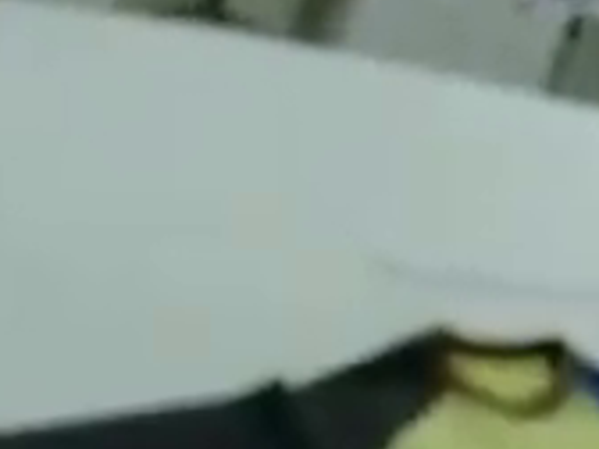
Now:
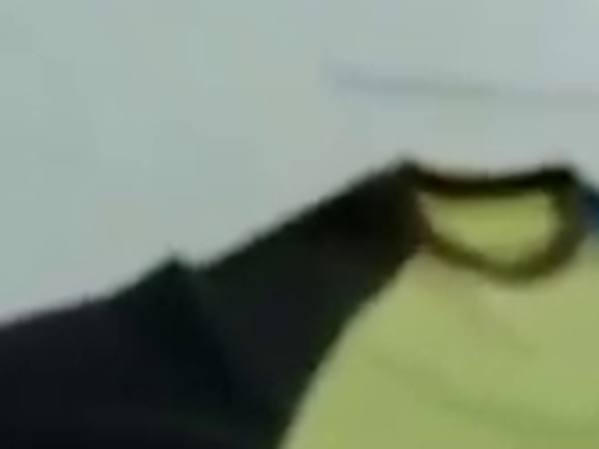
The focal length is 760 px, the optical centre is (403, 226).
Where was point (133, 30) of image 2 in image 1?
[227, 211]
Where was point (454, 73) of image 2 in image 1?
[476, 267]
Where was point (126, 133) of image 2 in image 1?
[229, 289]
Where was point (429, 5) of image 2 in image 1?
[457, 212]
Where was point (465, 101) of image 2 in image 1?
[484, 290]
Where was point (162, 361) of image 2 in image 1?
out of view
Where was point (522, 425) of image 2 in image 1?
out of view
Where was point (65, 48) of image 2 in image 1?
[175, 217]
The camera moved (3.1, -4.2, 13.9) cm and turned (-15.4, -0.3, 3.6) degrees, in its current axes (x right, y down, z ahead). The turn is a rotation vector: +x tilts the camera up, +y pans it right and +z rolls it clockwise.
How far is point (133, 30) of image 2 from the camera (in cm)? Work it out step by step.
In image 1: (227, 211)
Lens distortion: too large to triangulate
Depth by eye: about 50.4 cm
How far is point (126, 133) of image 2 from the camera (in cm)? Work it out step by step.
In image 1: (229, 289)
Lens distortion: too large to triangulate
Depth by eye: about 42.4 cm
